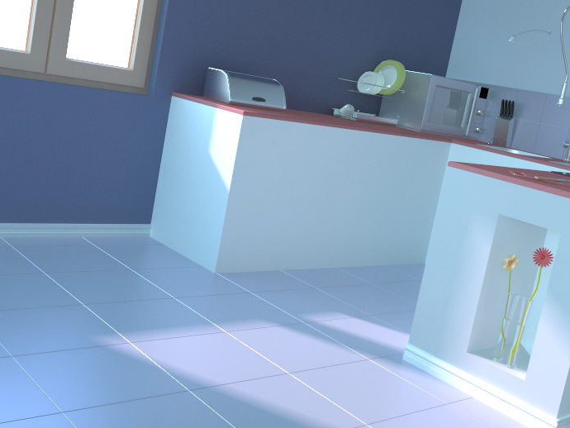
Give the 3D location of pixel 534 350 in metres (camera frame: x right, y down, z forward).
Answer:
(0.79, 0.43, 2.35)

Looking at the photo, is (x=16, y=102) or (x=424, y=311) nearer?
(x=424, y=311)

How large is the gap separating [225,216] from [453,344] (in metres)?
1.20

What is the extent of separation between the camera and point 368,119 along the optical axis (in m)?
4.27

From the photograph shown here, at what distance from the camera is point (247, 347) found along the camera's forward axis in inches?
101

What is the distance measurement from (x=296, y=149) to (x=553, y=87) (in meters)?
1.88

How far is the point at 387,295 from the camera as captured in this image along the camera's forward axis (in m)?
3.54

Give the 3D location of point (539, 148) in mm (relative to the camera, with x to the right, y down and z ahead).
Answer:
(1552, -402, 4467)

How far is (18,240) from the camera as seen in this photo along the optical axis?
3286 millimetres

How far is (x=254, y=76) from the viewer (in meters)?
3.68

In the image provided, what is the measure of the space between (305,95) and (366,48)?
0.55 m

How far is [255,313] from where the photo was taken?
292 centimetres

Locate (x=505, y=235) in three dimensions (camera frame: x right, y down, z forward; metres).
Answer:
(0.75, 0.07, 2.51)

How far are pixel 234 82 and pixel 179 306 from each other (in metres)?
1.23

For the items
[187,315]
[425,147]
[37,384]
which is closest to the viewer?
[37,384]

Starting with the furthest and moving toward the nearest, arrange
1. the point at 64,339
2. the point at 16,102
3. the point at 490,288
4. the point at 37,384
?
the point at 16,102 → the point at 490,288 → the point at 64,339 → the point at 37,384

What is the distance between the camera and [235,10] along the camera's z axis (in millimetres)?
3760

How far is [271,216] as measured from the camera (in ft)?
11.4

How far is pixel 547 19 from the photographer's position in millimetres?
4441

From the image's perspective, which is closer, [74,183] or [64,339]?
[64,339]

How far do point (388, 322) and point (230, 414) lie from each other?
1226 millimetres

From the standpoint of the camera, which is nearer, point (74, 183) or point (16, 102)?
point (16, 102)

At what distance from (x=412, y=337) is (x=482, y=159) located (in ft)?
5.53
